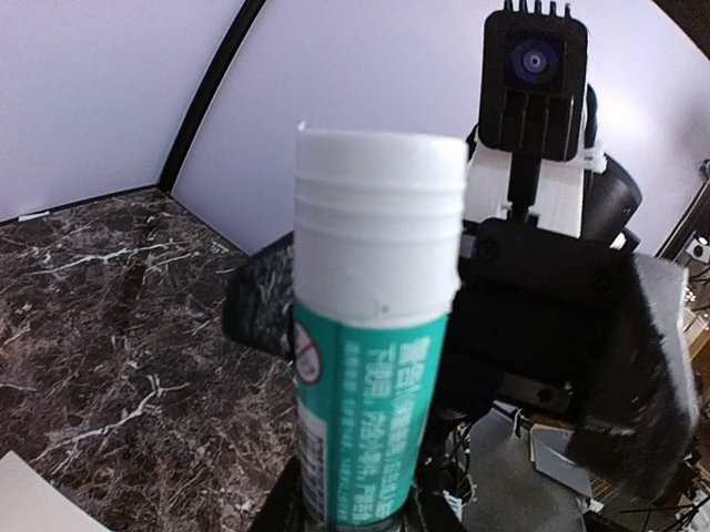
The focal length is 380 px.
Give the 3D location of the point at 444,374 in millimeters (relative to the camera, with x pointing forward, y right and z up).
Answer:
(128, 35, -37)

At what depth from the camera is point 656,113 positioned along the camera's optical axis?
1.729 ft

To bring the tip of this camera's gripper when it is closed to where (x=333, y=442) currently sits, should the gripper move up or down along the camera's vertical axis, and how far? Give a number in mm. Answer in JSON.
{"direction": "up", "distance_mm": 26}

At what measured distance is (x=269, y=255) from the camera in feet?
0.279

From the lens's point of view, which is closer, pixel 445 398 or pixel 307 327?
pixel 307 327

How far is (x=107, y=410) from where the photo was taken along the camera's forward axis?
0.342 meters

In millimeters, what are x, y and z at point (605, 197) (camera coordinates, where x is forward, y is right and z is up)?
(160, 132, 36)

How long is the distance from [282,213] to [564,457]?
0.886 meters

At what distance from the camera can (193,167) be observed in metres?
0.842

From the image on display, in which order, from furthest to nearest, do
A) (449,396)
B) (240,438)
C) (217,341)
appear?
1. (217,341)
2. (240,438)
3. (449,396)

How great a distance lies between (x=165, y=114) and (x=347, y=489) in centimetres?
83.4

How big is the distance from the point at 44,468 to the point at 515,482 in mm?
747

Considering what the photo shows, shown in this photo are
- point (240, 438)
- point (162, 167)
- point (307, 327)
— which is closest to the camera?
point (307, 327)

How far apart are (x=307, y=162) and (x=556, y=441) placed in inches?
38.90

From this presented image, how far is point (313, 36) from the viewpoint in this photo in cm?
67.6

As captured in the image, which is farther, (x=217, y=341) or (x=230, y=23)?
(x=230, y=23)

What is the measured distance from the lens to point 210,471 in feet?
1.179

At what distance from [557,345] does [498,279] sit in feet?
0.105

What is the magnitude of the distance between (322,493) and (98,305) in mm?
509

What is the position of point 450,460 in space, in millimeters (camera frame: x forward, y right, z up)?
(570, 177, -325)

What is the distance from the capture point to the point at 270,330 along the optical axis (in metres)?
0.087

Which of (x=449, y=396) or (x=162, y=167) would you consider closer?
(x=449, y=396)

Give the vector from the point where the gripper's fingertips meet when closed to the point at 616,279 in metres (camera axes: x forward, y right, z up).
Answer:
(0.008, 0.084, 0.050)

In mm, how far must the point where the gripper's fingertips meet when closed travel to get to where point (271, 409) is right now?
430

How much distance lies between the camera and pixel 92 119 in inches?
20.58

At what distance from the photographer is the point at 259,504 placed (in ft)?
1.174

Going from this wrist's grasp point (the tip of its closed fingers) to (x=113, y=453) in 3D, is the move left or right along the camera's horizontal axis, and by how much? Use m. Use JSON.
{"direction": "left", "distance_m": 0.240}
